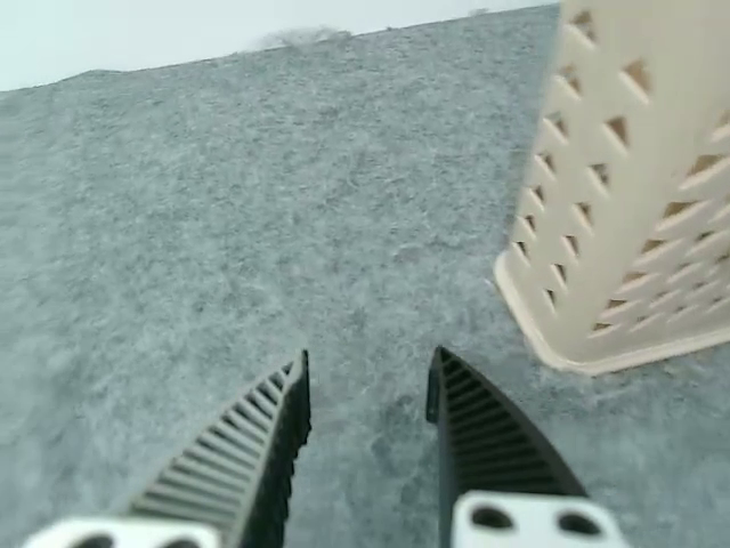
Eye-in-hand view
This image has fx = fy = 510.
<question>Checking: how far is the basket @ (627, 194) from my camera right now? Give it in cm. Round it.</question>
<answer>13</answer>
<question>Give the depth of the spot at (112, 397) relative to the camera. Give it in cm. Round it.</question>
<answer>21</answer>
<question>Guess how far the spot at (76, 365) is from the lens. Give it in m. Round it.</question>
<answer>0.21</answer>
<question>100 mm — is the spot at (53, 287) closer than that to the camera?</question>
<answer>Nope.</answer>
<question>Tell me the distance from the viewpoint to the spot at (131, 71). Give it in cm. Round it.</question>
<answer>34</answer>
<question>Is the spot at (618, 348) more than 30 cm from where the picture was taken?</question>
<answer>Nope.</answer>
